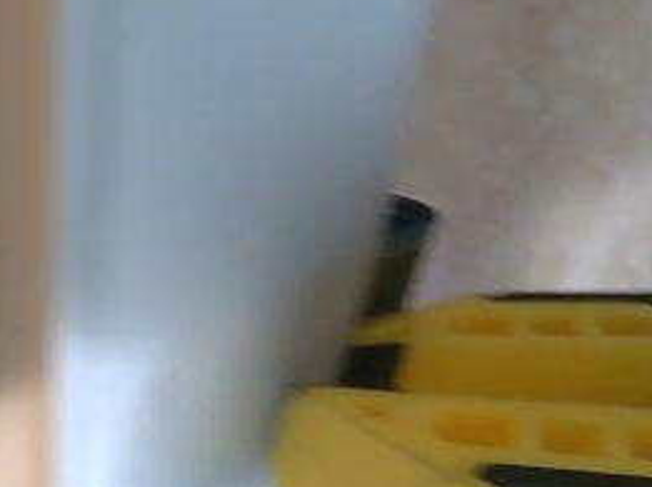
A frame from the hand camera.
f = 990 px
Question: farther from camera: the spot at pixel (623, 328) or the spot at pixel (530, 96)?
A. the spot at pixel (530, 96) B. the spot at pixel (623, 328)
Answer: A. the spot at pixel (530, 96)

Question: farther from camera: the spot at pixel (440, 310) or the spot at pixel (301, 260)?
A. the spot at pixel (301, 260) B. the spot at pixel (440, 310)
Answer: B. the spot at pixel (440, 310)

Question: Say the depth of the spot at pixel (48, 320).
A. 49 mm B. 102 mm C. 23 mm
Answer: B. 102 mm

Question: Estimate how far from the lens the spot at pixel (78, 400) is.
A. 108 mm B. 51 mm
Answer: A. 108 mm

